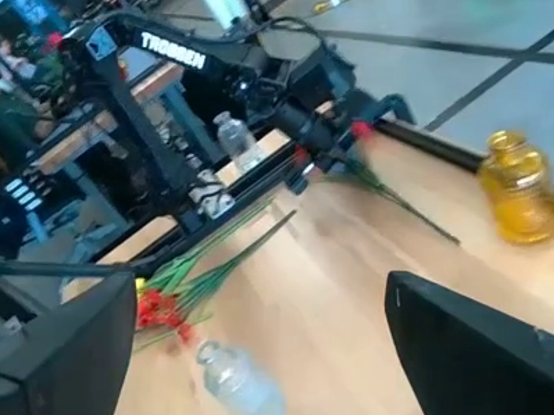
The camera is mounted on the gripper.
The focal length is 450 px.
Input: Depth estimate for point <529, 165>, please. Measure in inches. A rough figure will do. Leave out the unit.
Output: 19
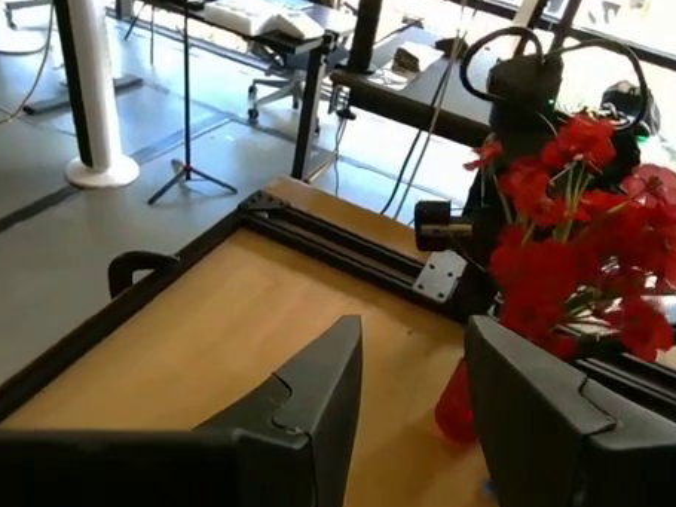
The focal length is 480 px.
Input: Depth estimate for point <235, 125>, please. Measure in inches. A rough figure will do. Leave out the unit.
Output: 113
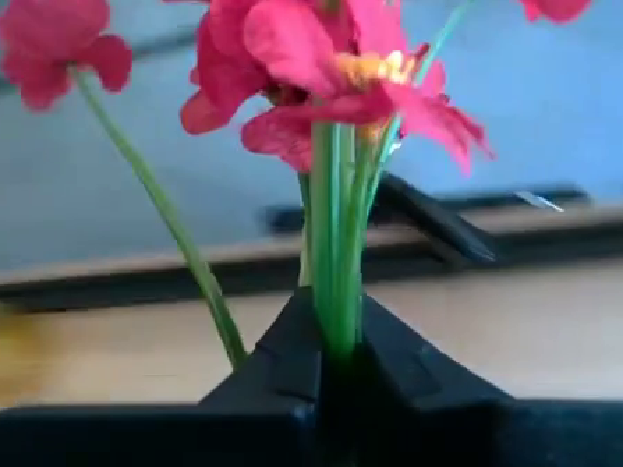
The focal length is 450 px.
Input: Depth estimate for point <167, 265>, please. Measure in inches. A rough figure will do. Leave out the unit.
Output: 12
